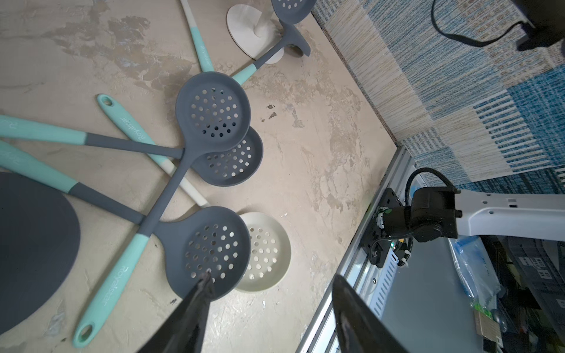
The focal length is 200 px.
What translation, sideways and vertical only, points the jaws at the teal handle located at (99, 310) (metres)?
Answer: Left by 0.171m and down by 0.114m
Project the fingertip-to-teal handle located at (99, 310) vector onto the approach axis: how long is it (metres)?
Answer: 0.053m
